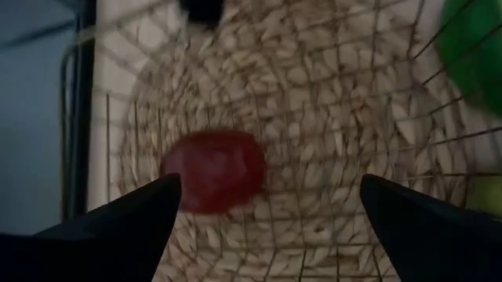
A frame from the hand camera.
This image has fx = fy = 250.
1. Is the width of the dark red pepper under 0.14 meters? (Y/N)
Y.
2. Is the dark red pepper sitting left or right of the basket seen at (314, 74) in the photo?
left
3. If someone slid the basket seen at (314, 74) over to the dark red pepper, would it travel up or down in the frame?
down
